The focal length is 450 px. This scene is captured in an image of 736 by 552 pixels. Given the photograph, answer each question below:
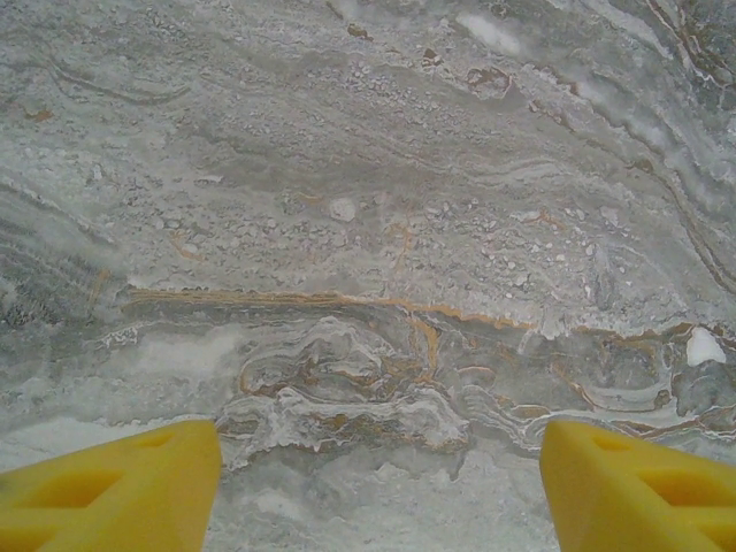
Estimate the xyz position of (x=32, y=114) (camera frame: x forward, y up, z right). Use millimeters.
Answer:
(169, 61, -126)

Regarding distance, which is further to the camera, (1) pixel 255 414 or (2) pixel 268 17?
(2) pixel 268 17

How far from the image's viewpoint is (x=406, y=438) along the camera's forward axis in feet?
0.582

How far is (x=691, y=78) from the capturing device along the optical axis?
0.231 m

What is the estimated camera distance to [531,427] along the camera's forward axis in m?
0.188

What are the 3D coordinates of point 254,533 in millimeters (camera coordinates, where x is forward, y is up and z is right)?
(162, -93, -40)

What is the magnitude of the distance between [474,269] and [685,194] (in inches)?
4.75

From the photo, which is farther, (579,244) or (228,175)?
(579,244)

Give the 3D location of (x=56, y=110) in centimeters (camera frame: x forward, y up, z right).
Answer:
(17.1, 6.3, -11.8)

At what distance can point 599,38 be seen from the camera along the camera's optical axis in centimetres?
22.4

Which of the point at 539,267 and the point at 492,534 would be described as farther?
the point at 539,267

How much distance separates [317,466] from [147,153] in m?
0.137

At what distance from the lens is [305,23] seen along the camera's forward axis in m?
0.196

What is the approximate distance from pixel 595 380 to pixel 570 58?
15.4 cm

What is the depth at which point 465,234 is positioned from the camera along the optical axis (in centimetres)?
19.5

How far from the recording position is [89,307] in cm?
16.3

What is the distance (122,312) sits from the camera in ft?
0.540

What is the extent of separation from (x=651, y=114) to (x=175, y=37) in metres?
0.226

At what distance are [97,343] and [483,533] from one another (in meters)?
0.164

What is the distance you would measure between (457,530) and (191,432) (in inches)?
5.32

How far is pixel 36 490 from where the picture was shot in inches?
2.56
